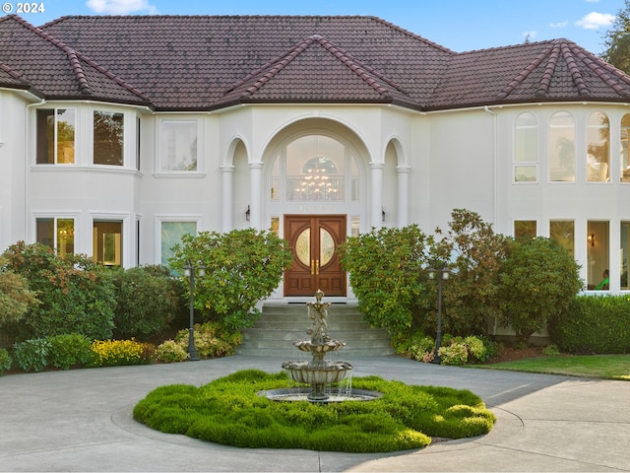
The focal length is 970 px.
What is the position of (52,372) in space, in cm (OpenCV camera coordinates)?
(-554, 288, 2050)

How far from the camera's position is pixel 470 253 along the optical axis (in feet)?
77.8

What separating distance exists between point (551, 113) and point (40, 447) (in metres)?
18.0

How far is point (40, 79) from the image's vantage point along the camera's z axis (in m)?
26.4

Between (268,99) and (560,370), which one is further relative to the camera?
(268,99)

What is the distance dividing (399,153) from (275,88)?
4.12 meters

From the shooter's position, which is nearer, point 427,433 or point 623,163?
point 427,433

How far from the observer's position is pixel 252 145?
2694 centimetres

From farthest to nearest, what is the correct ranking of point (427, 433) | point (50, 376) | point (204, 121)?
point (204, 121), point (50, 376), point (427, 433)

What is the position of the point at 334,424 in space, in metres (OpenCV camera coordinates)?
(0.27, 2.59, 13.42)

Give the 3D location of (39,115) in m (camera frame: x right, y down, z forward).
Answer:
(-7.49, -3.28, 26.44)

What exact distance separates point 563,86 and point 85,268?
13409 millimetres

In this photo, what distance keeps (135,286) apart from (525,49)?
1335 centimetres

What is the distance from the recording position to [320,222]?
28625 mm

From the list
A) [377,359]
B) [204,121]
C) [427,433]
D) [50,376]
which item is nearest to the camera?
[427,433]

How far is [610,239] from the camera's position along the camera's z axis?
26188 mm

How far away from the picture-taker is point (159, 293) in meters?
23.7

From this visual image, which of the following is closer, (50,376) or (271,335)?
(50,376)

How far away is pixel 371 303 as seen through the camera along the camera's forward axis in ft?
78.7

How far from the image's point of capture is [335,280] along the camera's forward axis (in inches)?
1122

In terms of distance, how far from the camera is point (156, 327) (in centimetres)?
2383

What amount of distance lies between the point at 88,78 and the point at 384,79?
27.6ft

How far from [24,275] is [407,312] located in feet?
30.1
